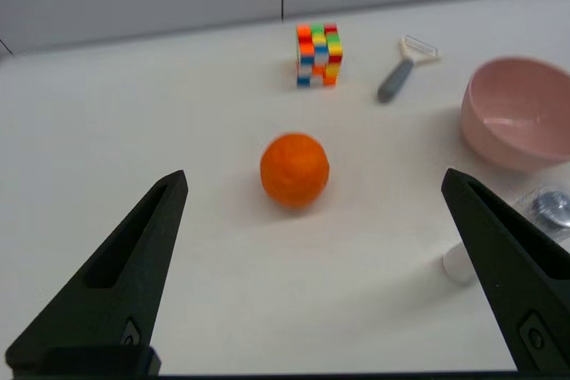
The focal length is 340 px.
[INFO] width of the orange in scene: 7.1 centimetres
